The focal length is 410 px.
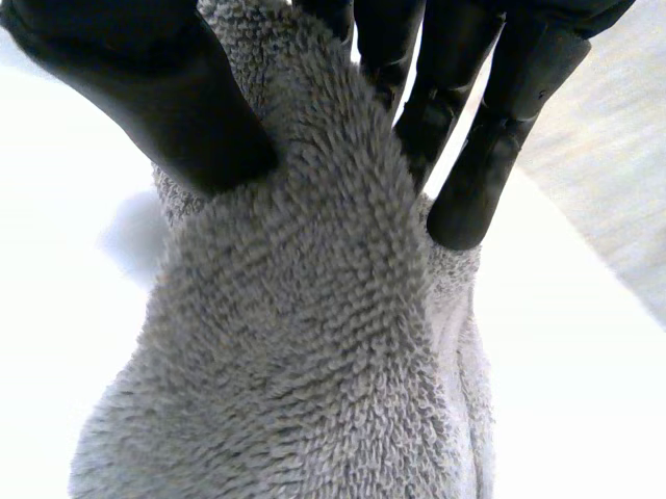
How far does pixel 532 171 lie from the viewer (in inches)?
29.21

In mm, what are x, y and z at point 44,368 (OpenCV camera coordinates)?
(-221, 95, 315)

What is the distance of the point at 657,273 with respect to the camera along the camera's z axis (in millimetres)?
586

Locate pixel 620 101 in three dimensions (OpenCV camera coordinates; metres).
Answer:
(0.455, -0.226, 0.634)

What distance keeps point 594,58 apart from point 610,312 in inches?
16.32

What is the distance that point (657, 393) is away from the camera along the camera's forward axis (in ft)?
1.592

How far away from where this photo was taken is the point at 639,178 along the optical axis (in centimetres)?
60.9

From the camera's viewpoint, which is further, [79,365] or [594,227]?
[594,227]

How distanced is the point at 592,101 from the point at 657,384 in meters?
0.441

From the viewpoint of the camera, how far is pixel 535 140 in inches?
29.13

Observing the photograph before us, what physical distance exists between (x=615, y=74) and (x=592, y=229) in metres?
0.246

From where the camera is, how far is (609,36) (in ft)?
2.127

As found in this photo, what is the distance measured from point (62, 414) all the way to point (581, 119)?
0.800m

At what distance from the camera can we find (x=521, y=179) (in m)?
0.756

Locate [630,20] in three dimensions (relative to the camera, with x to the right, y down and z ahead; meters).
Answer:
(0.465, -0.350, 0.629)

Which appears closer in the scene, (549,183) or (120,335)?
(120,335)

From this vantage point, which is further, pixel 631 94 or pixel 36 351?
pixel 631 94

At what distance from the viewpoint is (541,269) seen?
57.8 cm

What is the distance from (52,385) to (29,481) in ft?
0.212

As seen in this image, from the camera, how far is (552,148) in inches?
28.19

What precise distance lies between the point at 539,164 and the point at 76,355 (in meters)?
0.746
